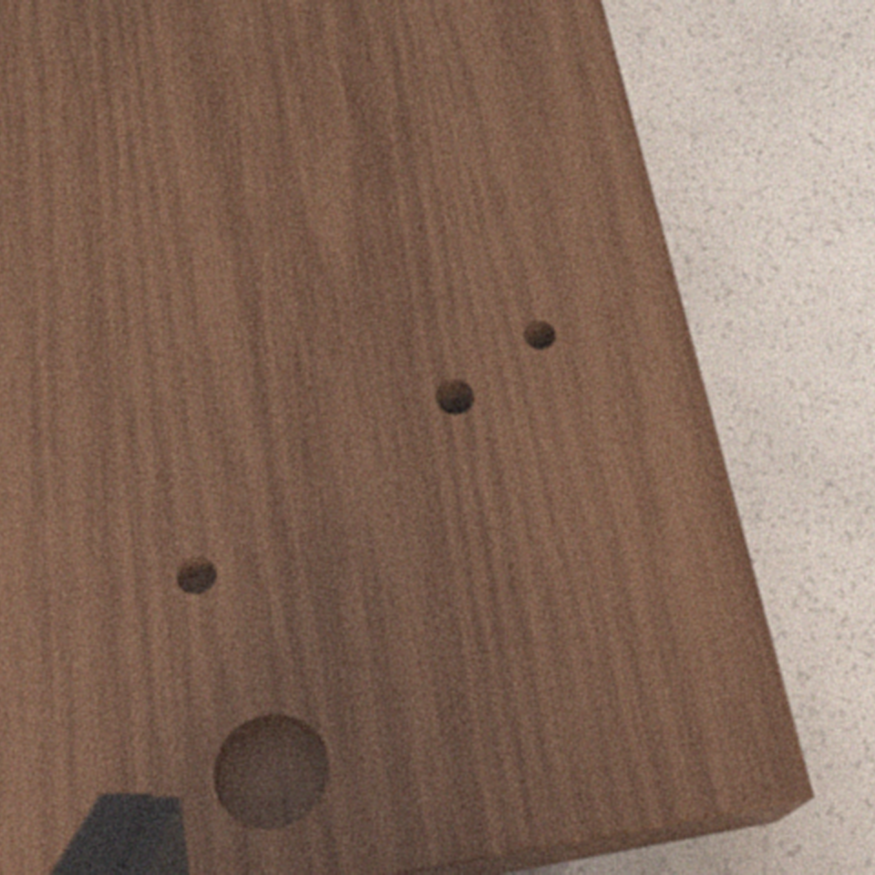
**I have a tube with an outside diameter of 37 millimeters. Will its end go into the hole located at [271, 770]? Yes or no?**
No

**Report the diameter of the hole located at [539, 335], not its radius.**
Approx. 6 millimeters

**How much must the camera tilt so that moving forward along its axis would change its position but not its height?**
Approx. 65°

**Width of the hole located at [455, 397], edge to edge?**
Approx. 7 millimeters

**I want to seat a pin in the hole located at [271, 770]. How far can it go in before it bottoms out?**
Approx. 8 millimeters

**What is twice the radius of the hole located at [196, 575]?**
Approx. 6 millimeters

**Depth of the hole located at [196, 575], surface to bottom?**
Approx. 6 millimeters

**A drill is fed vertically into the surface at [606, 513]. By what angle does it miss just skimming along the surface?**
Approx. 90°

